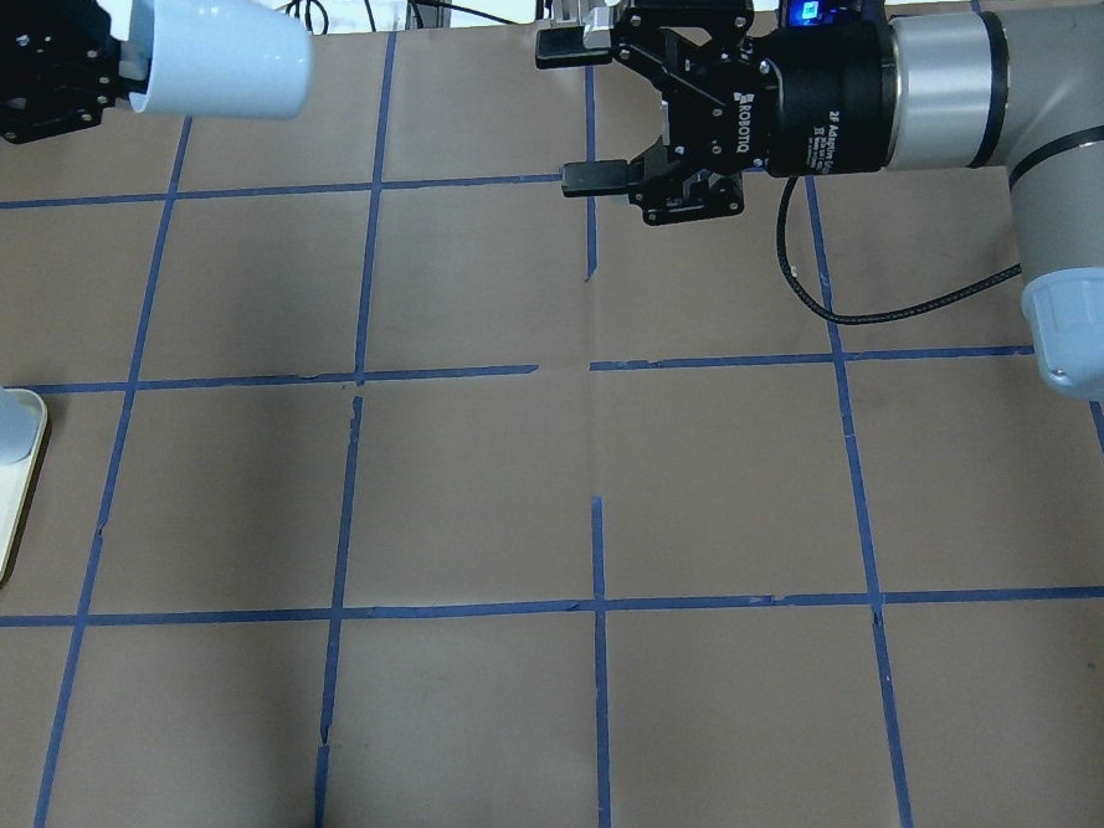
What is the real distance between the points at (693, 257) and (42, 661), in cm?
74.1
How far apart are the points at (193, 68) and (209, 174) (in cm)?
62.0
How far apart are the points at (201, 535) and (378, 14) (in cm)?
76.4
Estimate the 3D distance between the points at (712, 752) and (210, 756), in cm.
43.0
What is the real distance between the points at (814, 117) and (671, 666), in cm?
51.1
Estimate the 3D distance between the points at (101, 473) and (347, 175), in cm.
41.3
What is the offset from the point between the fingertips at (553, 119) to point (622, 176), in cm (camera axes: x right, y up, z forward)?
3.9, -2.4, 3.1
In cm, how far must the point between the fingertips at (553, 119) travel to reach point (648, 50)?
7.4
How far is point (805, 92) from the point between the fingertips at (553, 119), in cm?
13.3
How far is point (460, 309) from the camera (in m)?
0.918
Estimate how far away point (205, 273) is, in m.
0.955
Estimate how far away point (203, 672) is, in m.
0.778
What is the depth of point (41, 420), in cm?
88.7
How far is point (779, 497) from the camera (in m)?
0.820
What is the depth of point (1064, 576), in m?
0.773
